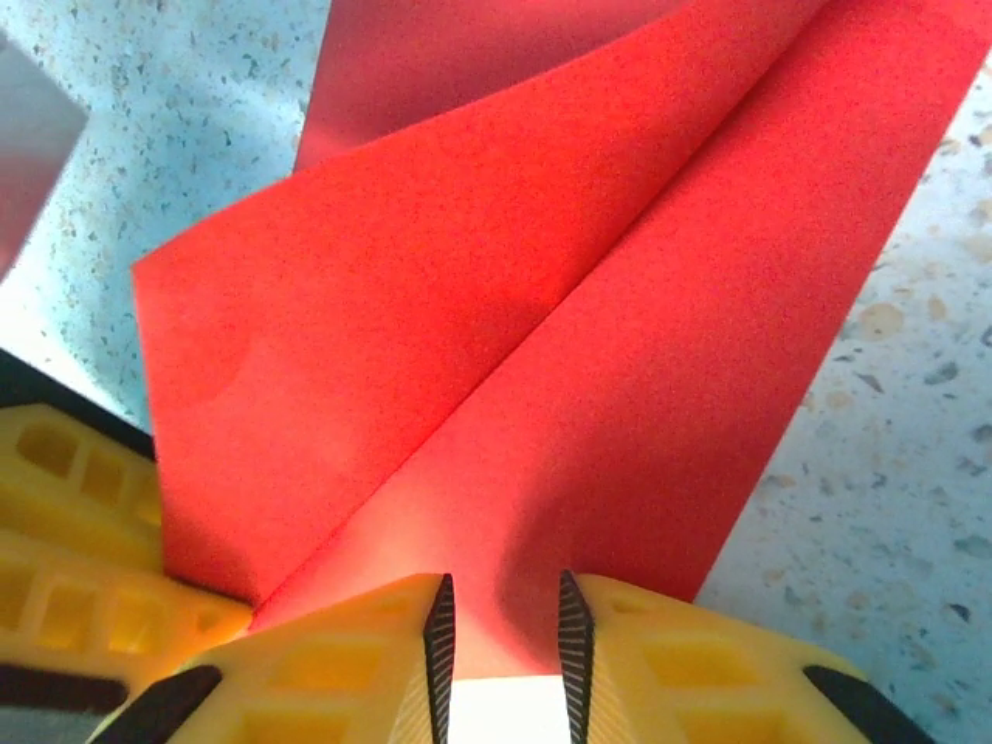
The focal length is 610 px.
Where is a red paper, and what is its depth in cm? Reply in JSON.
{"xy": [608, 453], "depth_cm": 9.0}
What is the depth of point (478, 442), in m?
0.101
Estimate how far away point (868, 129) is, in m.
0.072
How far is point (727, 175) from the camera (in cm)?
7.9
